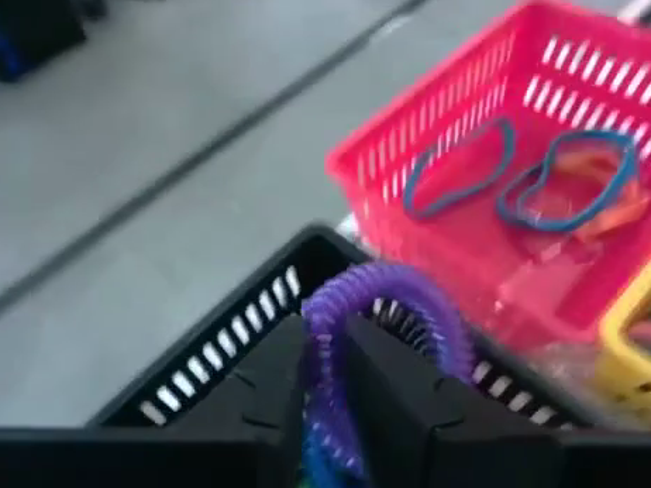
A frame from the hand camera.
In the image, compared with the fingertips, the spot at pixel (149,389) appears lower.
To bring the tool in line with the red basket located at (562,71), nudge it right.
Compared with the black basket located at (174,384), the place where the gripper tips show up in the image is higher.
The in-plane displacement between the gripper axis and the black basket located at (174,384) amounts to 1.9 inches to the left and 1.7 inches down.
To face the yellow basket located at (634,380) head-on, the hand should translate 3.7 inches to the right and 1.0 inches down.
